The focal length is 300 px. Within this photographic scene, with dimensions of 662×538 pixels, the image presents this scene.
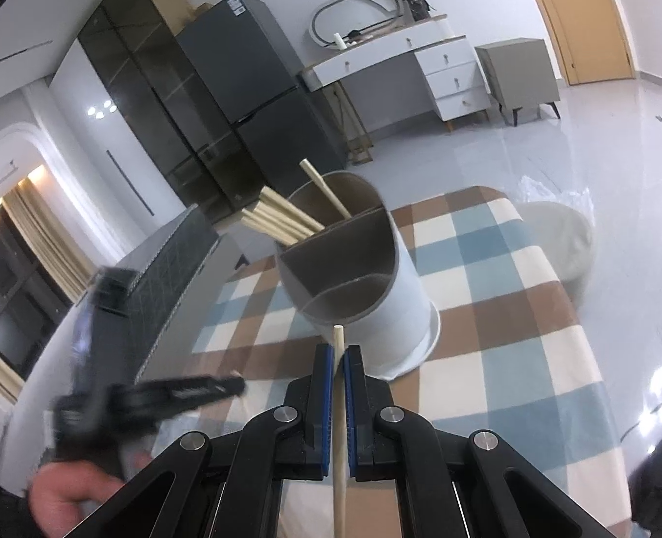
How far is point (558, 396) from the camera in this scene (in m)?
0.18

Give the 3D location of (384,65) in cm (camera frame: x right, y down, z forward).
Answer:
(36.3, -143.6, 175.7)

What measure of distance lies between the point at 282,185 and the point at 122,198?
1.63 metres

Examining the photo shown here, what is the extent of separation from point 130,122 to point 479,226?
2.49 metres

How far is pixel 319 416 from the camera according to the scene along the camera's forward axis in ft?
0.25

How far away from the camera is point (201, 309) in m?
1.04

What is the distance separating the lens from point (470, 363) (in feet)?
0.83

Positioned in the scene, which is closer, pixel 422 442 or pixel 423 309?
pixel 422 442

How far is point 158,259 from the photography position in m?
0.94

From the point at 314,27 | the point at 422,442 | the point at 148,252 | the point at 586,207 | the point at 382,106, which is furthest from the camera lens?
the point at 382,106

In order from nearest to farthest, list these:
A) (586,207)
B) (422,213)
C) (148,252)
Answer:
(422,213) → (586,207) → (148,252)

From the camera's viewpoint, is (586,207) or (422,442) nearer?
(422,442)

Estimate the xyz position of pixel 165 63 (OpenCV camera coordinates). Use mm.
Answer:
(-1130, -1391, 1467)

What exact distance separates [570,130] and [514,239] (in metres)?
1.38

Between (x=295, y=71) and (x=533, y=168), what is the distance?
4.690 feet

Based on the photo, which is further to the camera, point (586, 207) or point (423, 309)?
point (586, 207)

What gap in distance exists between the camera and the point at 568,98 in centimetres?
131.3

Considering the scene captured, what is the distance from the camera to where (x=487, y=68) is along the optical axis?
124.9 centimetres

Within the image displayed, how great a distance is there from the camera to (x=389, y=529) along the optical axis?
0.556 feet

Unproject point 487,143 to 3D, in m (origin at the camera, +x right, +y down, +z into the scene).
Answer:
(0.801, -0.651, 1.314)

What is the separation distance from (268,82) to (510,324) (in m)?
1.74

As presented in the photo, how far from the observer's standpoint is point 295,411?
78 millimetres

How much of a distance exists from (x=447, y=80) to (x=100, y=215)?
113.04 inches
